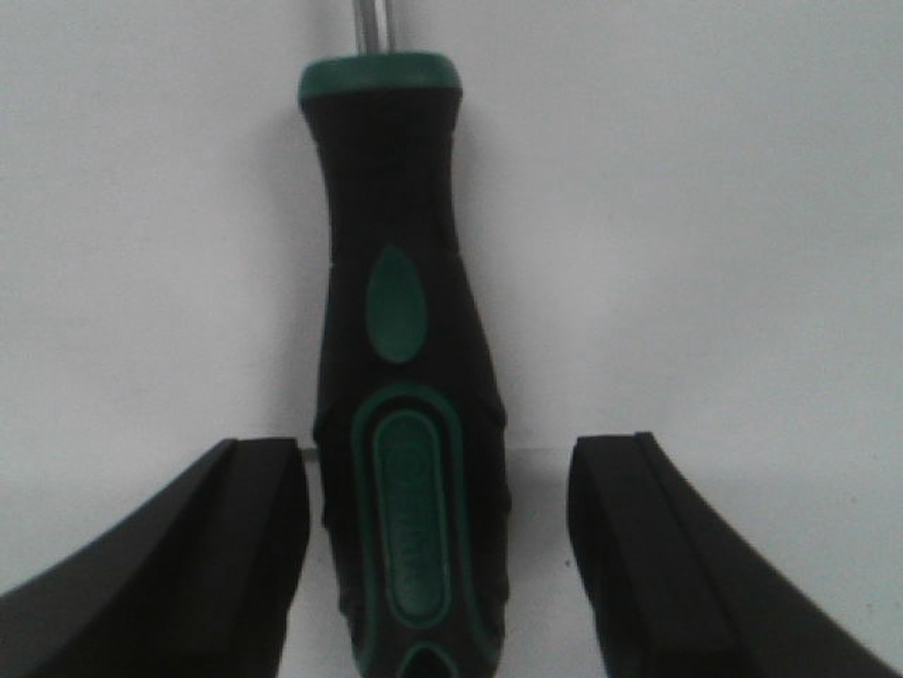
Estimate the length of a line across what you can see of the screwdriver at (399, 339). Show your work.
Actual span ~ 2.6 cm
Opposite edges: (322, 345), (482, 334)
Span in pixels = sqrt((482 - 322)**2 + (345 - 334)**2) = 160 px
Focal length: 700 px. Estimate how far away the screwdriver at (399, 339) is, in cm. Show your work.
Depth = focal length * actual span / span in pixels = 700 * 2.6 / 160 = 11.4 cm
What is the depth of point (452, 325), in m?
0.109
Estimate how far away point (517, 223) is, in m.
0.132
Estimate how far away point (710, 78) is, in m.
0.130
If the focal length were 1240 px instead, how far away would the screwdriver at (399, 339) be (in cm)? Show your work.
Depth = focal length * actual span / span in pixels = 1240 * 2.6 / 160 = 20.1 cm
